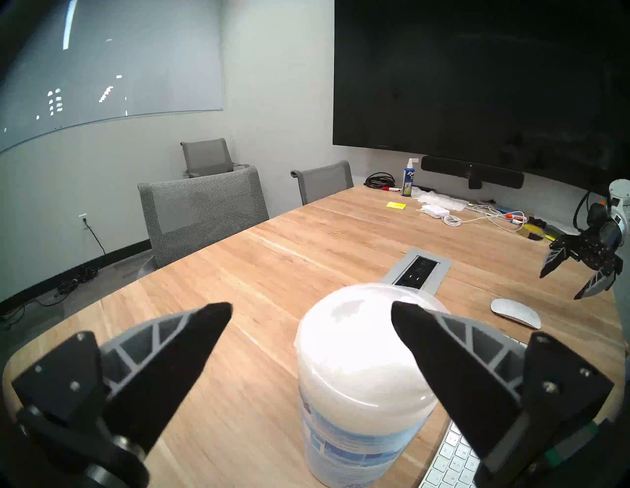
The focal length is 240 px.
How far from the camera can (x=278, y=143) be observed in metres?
1.920

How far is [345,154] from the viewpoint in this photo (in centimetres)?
156.0

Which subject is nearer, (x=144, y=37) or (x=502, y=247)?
(x=502, y=247)

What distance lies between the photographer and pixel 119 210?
182.3 centimetres

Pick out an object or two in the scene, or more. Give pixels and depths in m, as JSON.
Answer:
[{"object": "canister", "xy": [362, 381], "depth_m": 0.131}]

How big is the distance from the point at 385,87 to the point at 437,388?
1.371 metres

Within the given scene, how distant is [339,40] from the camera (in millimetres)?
1164

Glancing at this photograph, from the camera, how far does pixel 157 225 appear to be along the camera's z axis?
0.788 meters

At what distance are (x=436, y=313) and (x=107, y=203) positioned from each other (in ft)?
7.935

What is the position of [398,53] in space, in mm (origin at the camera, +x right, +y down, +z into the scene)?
(407, -902, 1013)

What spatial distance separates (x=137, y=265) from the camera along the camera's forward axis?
189.3 cm

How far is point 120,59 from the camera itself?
4.643ft

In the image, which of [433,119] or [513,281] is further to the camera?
[433,119]

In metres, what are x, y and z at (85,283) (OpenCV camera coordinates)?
(-1.857, 0.334, 1.633)

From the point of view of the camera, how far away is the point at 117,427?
0.150 ft

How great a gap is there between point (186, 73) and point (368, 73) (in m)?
1.697

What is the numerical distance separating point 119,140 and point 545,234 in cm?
271.1

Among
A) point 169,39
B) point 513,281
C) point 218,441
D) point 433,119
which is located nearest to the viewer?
point 218,441
